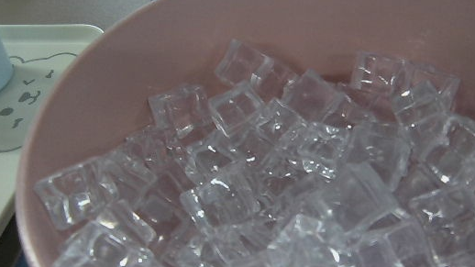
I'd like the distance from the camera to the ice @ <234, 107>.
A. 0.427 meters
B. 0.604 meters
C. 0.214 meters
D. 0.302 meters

C

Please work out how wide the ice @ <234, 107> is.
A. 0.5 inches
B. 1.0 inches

B

